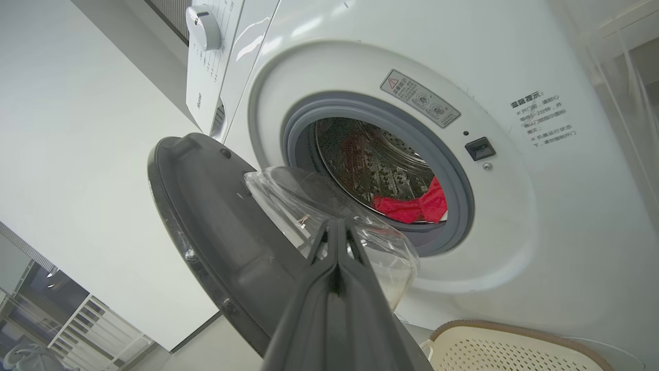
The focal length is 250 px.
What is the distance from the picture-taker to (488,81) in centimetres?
18.9

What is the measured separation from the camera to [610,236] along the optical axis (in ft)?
0.701

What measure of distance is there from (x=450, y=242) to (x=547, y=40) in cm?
28.6

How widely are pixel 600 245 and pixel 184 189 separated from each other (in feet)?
1.223

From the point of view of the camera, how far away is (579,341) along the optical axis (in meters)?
0.341

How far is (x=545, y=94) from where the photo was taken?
0.172 meters

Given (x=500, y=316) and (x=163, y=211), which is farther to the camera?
(x=500, y=316)

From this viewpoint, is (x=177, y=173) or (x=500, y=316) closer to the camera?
(x=177, y=173)

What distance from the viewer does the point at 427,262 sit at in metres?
0.456

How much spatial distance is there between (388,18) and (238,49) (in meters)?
0.200

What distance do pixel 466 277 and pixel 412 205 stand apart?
160 millimetres

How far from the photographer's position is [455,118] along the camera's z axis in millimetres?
244

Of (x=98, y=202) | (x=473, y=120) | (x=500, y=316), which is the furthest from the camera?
(x=98, y=202)

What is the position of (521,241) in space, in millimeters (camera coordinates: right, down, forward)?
(227, 40, 295)

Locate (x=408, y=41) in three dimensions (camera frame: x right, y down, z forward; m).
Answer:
(0.065, -0.138, 0.205)

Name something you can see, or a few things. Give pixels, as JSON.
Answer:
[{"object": "drum", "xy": [370, 159]}]

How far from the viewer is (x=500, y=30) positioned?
0.534 feet

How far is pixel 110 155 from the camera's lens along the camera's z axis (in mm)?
1002
